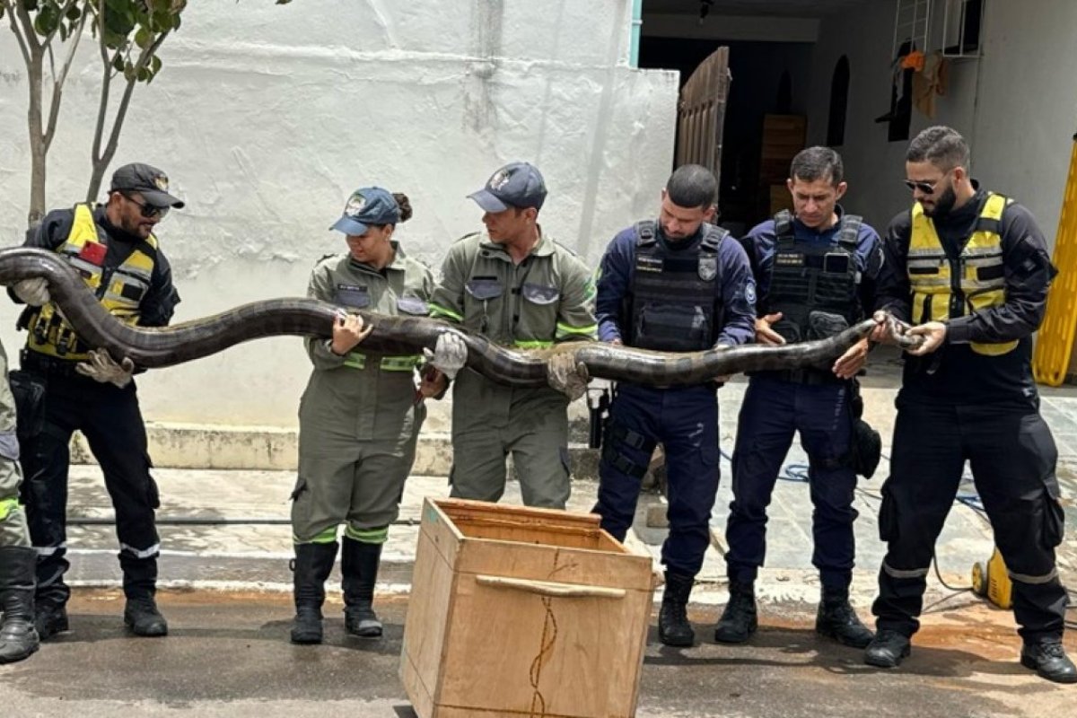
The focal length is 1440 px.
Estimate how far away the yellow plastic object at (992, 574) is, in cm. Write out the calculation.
Edges: (991, 552), (1011, 608)
Actual span ~ 30.9 cm
Span in the image = sqrt((1011 - 991)**2 + (608 - 552)**2) = 59 px
Depth = focal length * actual span / span in the image = 1440 * 30.9 / 59 = 754.2 cm
